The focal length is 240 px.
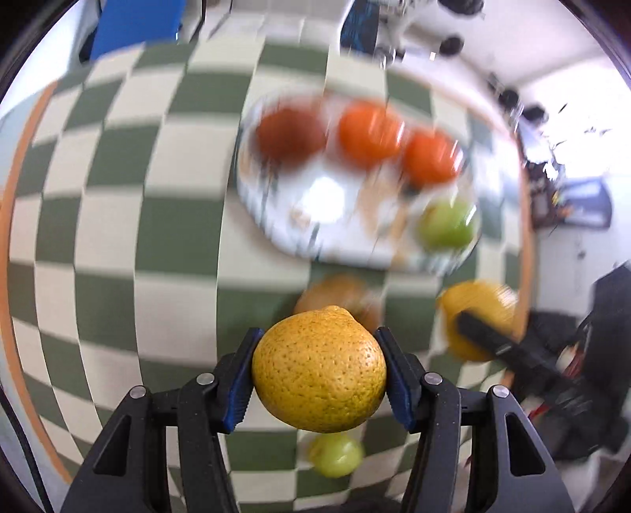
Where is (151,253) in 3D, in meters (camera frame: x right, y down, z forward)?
(-0.149, -0.013, 0.181)

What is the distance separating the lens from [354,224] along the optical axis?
22.8 centimetres

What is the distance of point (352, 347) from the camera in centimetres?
9.5

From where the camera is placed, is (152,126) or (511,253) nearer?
(152,126)

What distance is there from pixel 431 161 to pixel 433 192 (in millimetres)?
60

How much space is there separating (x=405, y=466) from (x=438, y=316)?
0.272 meters

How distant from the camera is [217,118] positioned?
0.192 metres

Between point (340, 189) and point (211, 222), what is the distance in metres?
0.124

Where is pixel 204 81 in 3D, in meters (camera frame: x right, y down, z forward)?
(-0.121, -0.202, 0.182)

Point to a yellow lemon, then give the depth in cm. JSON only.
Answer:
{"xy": [318, 369], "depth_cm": 8.8}

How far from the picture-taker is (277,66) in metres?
0.204

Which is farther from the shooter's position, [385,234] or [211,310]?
[385,234]

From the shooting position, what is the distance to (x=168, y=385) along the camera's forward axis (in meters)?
0.186

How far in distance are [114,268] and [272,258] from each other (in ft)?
0.517

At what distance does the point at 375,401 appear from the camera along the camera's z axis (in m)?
0.088

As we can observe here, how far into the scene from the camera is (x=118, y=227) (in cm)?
16.8

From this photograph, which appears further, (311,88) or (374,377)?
(311,88)

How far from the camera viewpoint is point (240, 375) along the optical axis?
88 mm
